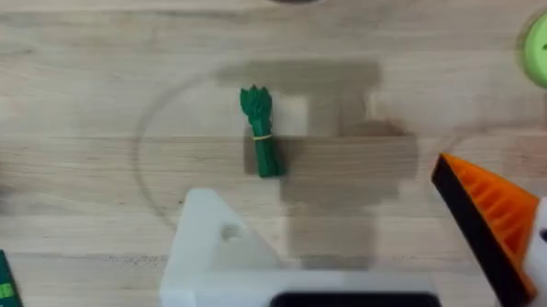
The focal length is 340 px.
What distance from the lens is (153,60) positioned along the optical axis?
0.37 metres

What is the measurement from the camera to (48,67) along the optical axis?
376 millimetres

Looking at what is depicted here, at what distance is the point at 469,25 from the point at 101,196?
44.6 cm

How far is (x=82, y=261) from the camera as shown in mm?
401

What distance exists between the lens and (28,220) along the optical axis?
0.40 m

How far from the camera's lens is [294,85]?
0.36m

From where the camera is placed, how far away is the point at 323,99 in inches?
14.39

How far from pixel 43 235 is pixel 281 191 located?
286 millimetres

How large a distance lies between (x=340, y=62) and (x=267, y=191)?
6.39 inches

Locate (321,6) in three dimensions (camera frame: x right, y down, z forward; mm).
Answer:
(51, -156, 356)

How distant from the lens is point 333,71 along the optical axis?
0.36 meters

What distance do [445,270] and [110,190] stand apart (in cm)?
39.4

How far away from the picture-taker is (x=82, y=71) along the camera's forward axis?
0.38 metres

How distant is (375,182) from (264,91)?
0.16m

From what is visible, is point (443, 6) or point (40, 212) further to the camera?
point (40, 212)

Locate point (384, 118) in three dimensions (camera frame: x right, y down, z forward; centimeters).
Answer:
(12.1, -3.8, 36.5)

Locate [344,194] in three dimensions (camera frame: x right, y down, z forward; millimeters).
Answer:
(80, 46, 376)

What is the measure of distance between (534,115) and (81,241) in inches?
20.71

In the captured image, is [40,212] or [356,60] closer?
[356,60]

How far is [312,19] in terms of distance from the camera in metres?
0.36

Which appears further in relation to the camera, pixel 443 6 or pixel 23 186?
pixel 23 186
